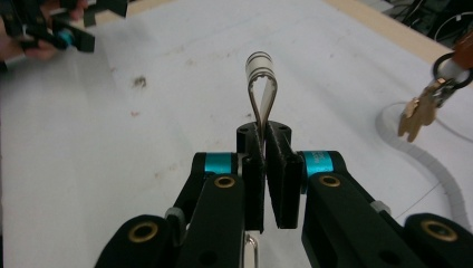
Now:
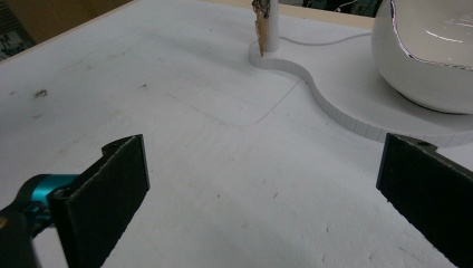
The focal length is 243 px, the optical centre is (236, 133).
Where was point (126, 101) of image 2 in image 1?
[228, 130]
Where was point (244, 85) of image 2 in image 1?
[366, 163]
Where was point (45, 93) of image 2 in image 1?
[144, 82]
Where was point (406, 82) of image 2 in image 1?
out of view
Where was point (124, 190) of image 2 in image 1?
on the gripper
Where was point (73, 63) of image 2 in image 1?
[174, 48]
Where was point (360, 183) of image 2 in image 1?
out of view
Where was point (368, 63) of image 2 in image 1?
out of view
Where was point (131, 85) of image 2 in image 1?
[234, 108]
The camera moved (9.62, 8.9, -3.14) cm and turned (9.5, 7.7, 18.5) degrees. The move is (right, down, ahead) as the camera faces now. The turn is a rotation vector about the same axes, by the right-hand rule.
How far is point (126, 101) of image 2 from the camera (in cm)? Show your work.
Match in image 1: (228, 130)
Lens distortion: small
Corrected for the turn = (228, 130) rotated by (-9.5, -7.7, -18.5) degrees = (201, 178)
Shift in y = 178 - 101 = 77 px
Pixels from centre = 178 - 133 = 45 px
Depth = (focal length · move down - pixels from centre · move ahead) / shift = (243 · 8.9 - 45 · (-3.14)) / 77 = (2162.7 - (-141.3)) / 77 = 2304 / 77 = 29.9 cm
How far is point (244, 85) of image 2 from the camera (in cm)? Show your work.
Match in image 1: (366, 163)
Lens distortion: small
Corrected for the turn = (366, 163) rotated by (-9.5, -7.7, -18.5) degrees = (338, 165)
Shift in x = 338 - 244 = 94 px
Pixels from centre = 338 - 236 = 102 px
Depth = (focal length · move right - pixels from centre · move ahead) / shift = (243 · 9.62 - 102 · (-3.14)) / 94 = (2337.66 - (-320.28)) / 94 = 2657.94 / 94 = 28.3 cm
